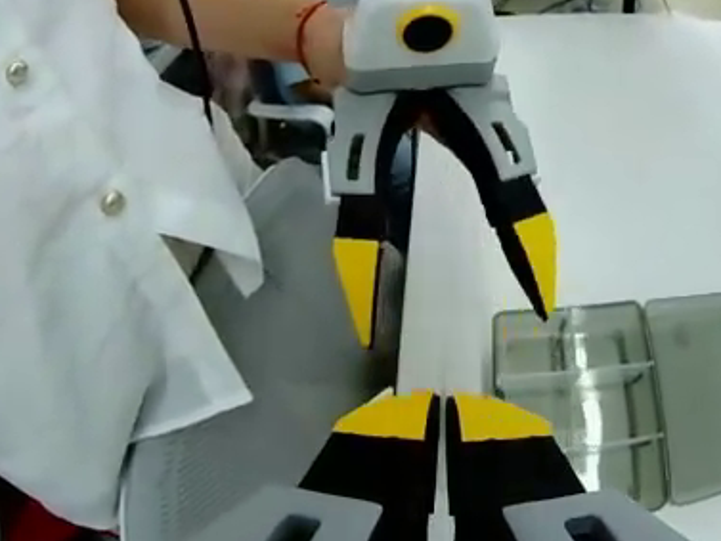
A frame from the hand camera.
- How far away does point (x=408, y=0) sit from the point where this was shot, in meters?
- About 0.139m.
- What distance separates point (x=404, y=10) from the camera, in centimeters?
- About 14.3cm.
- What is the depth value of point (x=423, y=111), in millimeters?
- About 209mm.
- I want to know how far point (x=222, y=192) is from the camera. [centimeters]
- About 22.6cm.
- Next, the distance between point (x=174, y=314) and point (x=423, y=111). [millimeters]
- About 178mm.
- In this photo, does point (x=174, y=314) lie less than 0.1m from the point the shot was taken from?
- No.
